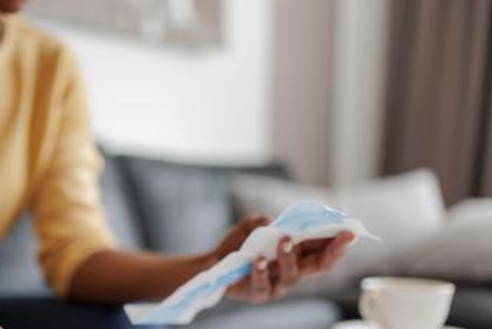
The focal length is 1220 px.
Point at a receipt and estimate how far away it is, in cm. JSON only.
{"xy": [245, 259], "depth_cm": 116.1}
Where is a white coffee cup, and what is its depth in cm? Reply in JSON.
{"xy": [405, 308], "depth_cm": 131.0}
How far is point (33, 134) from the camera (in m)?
1.539
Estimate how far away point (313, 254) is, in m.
1.210
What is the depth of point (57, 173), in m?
1.531
